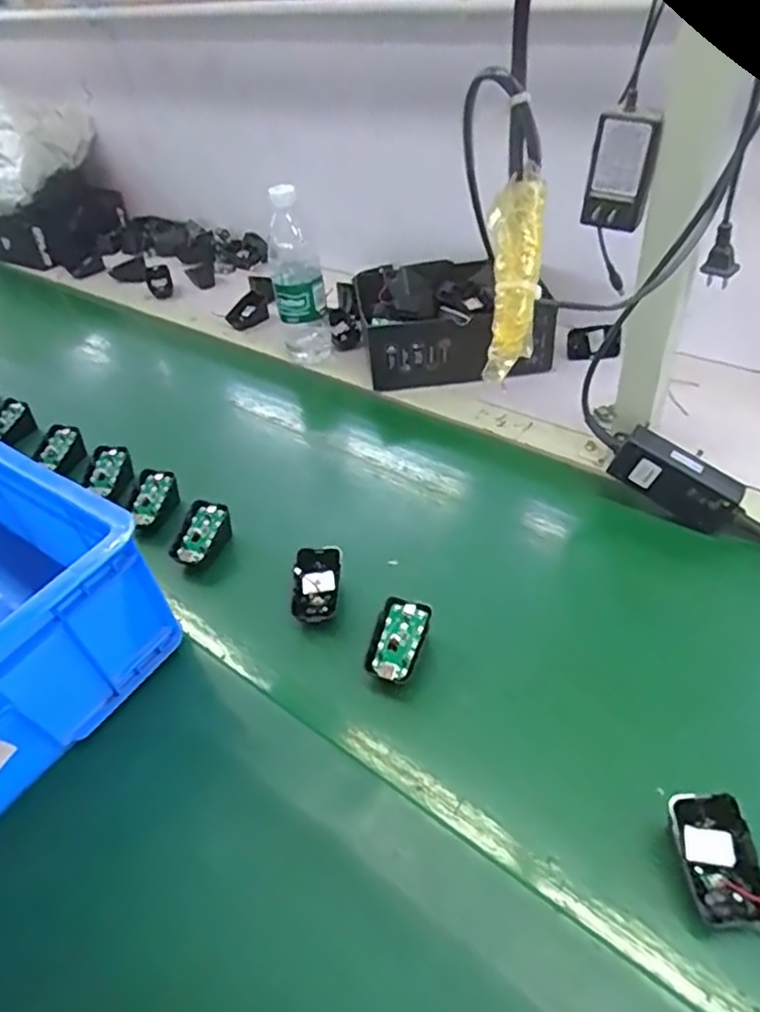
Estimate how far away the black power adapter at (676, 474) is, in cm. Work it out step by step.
Edges: (619, 448), (735, 517)
Real size ~ 12.8 cm
Size in the image = sqrt((735 - 619)**2 + (517 - 448)**2) = 135 px
Focal length ~ 660 px
Depth = focal length * real size / size in the image = 660 * 12.8 / 135 = 62.6 cm
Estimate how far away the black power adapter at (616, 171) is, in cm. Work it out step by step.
Edges: (632, 111), (610, 230)
Real size ~ 9.7 cm
Size in the image = sqrt((632 - 610)**2 + (230 - 111)**2) = 121 px
Depth = focal length * real size / size in the image = 660 * 9.7 / 121 = 52.9 cm
